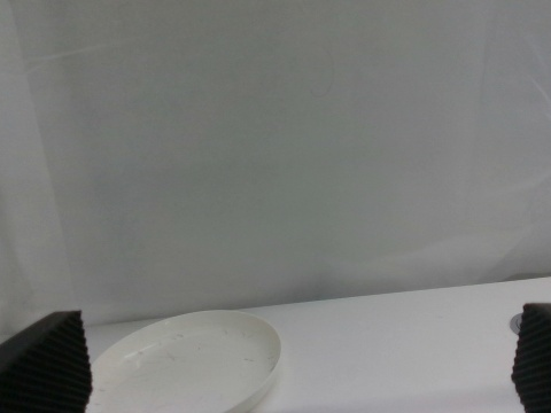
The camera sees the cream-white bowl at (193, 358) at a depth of 20.2 inches.
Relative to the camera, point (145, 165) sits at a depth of 22.5 inches.
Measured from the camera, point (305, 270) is 24.1 inches away.
